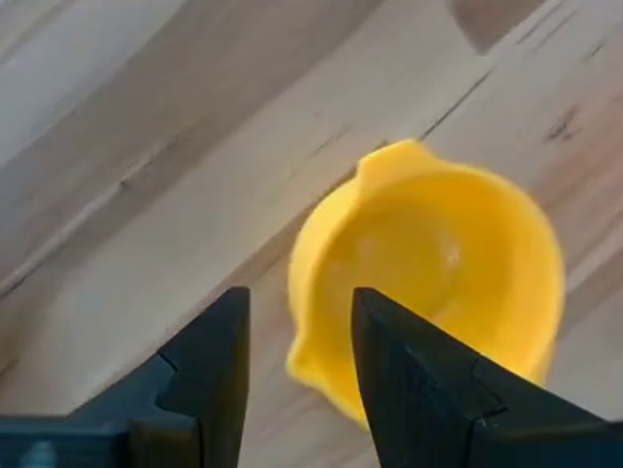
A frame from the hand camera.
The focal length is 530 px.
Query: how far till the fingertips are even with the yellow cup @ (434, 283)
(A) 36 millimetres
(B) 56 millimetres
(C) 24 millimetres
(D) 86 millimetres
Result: (B) 56 millimetres
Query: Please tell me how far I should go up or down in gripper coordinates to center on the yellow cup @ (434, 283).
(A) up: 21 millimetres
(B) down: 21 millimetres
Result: (B) down: 21 millimetres
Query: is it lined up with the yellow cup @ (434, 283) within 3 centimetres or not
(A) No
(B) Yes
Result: (A) No
